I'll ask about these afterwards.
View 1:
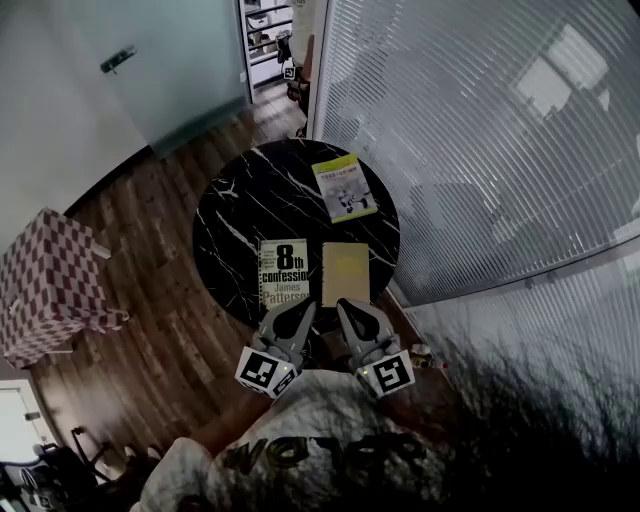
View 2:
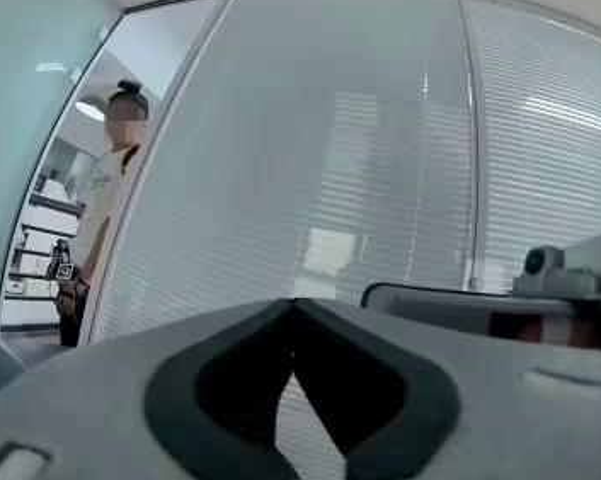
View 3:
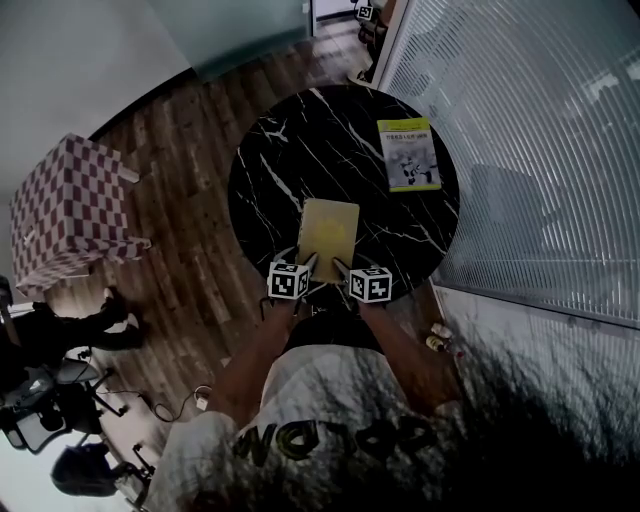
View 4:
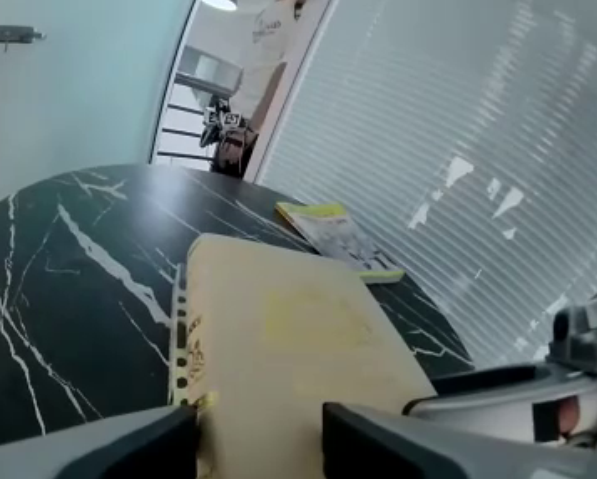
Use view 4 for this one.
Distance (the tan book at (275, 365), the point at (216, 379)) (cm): 3
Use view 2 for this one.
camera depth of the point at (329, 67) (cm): 77
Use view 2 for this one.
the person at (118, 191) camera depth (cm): 86
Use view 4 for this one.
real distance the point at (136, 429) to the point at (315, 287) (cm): 12
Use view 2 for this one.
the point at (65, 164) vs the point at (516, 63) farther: point at (65, 164)
